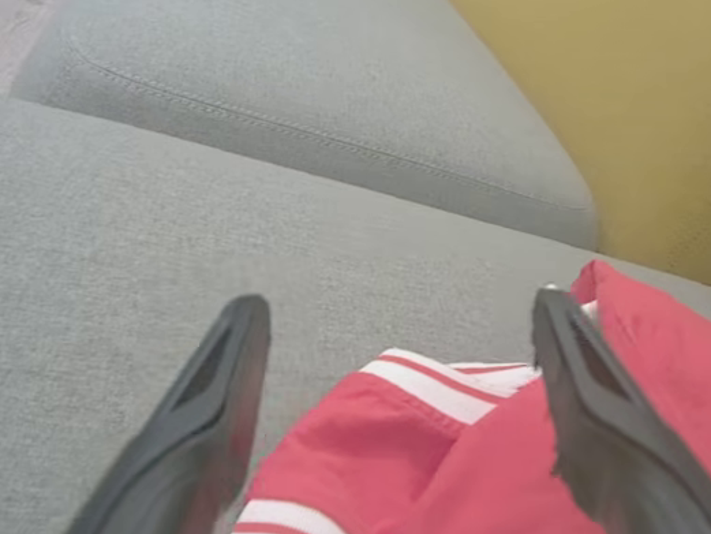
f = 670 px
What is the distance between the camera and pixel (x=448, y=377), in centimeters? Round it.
~24 cm.
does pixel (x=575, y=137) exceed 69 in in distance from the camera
No.
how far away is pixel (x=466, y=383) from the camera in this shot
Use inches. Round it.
~10 in.
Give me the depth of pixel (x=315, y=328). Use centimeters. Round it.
~28 cm.
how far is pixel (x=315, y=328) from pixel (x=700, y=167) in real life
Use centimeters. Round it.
~52 cm.
